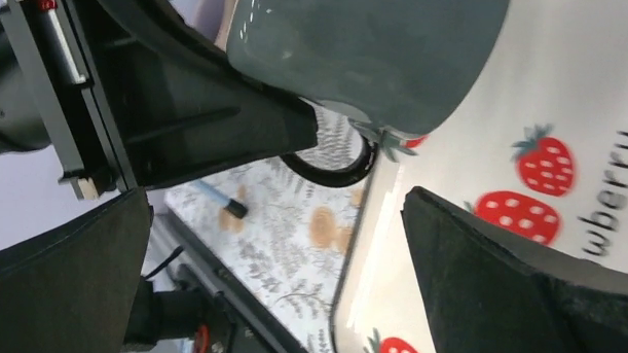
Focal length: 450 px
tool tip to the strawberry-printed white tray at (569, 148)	192 mm
